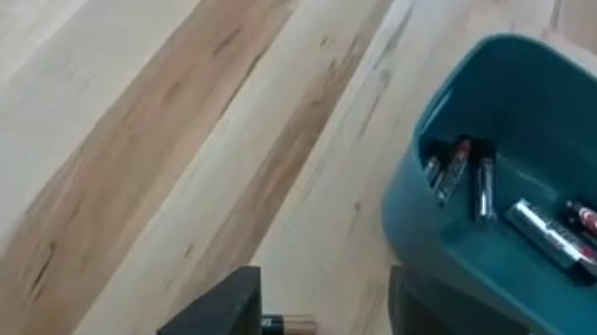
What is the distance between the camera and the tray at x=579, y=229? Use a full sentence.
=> The distance between the lens and the tray at x=579, y=229 is 0.261 m.
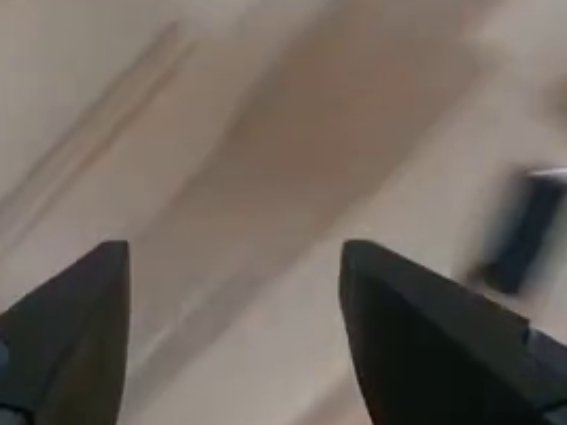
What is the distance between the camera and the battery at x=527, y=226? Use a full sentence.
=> The distance between the lens and the battery at x=527, y=226 is 0.189 m.
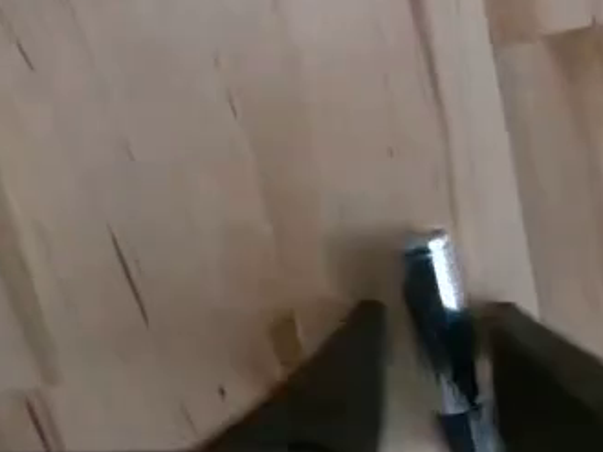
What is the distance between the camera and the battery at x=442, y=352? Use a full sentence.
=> The distance between the lens and the battery at x=442, y=352 is 0.093 m.
